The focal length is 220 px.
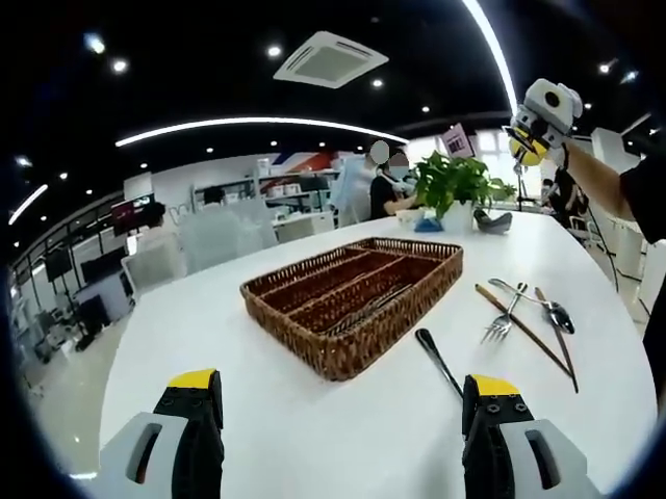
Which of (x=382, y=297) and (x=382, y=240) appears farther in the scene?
(x=382, y=240)

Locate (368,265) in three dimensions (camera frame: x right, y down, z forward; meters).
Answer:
(0.047, -0.010, 0.439)

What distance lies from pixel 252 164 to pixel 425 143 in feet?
14.14

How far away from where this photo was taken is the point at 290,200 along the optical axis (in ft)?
16.03

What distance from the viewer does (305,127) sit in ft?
13.60

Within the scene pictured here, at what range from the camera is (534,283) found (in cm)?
29.1

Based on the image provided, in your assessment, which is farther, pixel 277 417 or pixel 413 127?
pixel 413 127

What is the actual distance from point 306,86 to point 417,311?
11.722 ft

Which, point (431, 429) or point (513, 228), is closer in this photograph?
point (431, 429)

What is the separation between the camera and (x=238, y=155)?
170.32 inches

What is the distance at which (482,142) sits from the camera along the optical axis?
11.966 ft

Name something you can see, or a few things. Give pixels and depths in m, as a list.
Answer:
- white tabletop [260,416]: 0.153 m
- wicker tray [354,301]: 0.304 m

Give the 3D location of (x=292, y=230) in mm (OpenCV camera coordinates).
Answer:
(-803, -620, 3268)

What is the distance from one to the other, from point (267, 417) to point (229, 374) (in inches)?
3.35

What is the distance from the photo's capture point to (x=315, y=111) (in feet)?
10.68

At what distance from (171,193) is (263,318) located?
531.7 cm

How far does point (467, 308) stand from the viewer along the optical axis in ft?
0.90

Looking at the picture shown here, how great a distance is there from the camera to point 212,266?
2.691 feet
